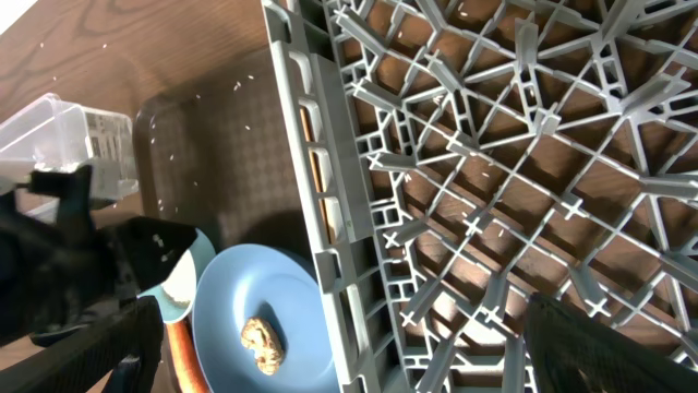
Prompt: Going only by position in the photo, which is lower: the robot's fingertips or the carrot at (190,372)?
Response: the carrot at (190,372)

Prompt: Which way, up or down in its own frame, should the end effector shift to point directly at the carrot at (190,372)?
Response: down

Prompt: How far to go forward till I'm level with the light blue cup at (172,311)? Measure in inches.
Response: 10.4in

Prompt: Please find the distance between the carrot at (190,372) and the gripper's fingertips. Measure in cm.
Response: 43.5cm

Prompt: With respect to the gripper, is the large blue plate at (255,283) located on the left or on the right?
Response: left

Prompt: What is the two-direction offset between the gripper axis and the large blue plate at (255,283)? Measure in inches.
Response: left: 4.0in, down: 7.2in

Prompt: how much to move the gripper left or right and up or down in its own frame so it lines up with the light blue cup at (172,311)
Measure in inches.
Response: left: 8.5in, down: 9.5in

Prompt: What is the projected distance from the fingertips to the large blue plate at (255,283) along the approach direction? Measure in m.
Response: 0.245m

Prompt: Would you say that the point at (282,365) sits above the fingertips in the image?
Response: no

